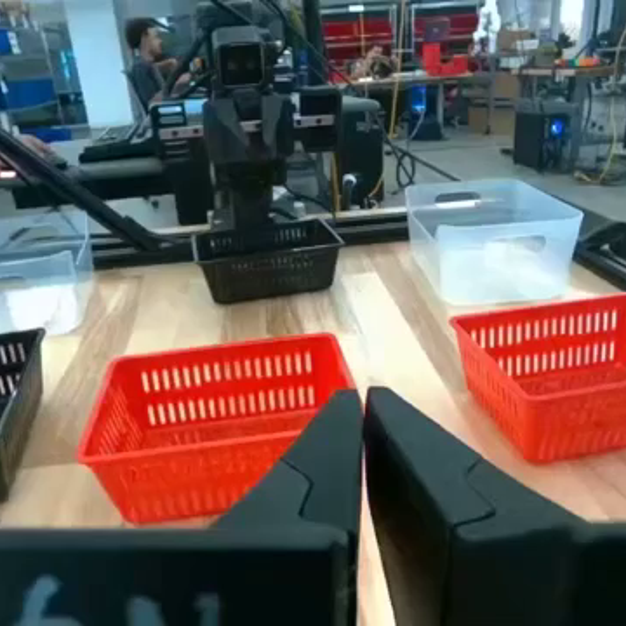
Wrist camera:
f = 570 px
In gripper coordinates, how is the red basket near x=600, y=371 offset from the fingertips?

Right 20.5 centimeters, down 12.7 centimeters, forward 28.4 centimeters.

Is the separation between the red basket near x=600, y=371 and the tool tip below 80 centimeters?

Yes.

